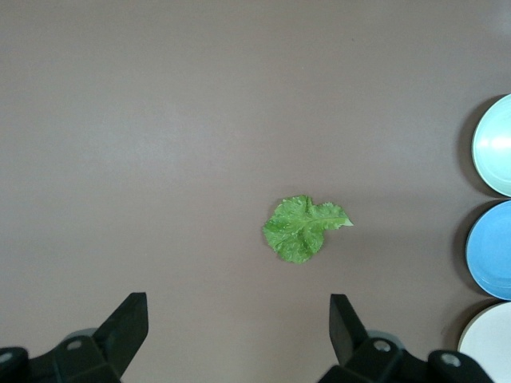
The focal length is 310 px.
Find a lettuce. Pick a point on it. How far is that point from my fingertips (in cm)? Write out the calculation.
Where the fingertips would meet: pixel (238, 311), depth ≈ 16.4 cm
Lettuce: pixel (302, 229), depth ≈ 60.1 cm
Forward = object depth - fingertip depth = 60.1 - 16.4 = 43.7 cm
Right of the fingertips ≈ 9.6 cm
Down from the fingertips ≈ 0.5 cm
Total distance = sqrt(forward^2 + right^2 + down^2) = sqrt(43.7^2 + 9.6^2 + 0.5^2) = 44.7 cm
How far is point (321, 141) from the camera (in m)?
0.59
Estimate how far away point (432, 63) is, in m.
0.58
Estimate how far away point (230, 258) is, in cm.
61.2
